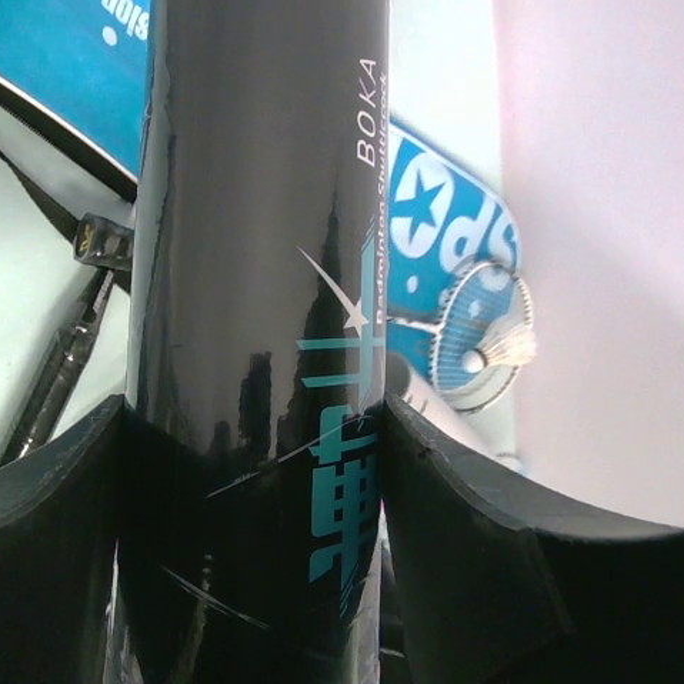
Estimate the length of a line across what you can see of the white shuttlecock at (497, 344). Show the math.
Physical span ≈ 5.2 cm
Edges: (493, 322), (501, 364)
Span in pixels = √((501 − 493)² + (364 − 322)²) = 43 px
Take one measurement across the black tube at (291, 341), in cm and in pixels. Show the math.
Physical span ≈ 5.9 cm
Edges: (131, 338), (383, 344)
Span in pixels = √((383 − 131)² + (344 − 338)²) = 252 px
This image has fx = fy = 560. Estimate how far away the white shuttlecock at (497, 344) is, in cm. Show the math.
Distance from the camera = focal length × physical span ÷ span in pixels = 560 × 5.2 ÷ 43 = 67.7 cm
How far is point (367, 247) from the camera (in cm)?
12.9
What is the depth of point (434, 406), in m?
0.568
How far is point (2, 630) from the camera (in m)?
0.071
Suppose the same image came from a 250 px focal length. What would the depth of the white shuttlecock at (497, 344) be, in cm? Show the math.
Distance from the camera = focal length × physical span ÷ span in pixels = 250 × 5.2 ÷ 43 = 30.2 cm
